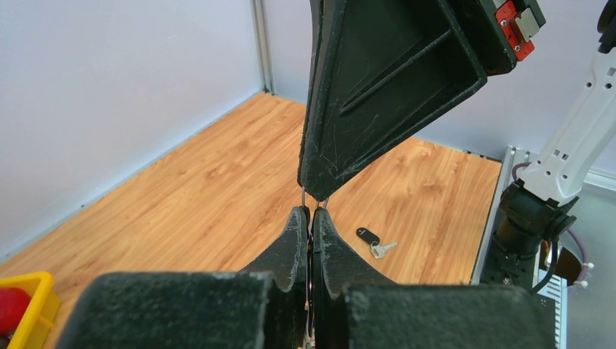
Prompt: Scanning the gripper left-to-right across the camera view, does it line up with the black key at (x=366, y=235) before or after crossing where it is now?
A: before
B: after
Response: B

Prompt: Would the thin silver key at (x=379, y=250) survive a crop that discards everything to the left of the gripper?
A: yes
B: no
Response: A

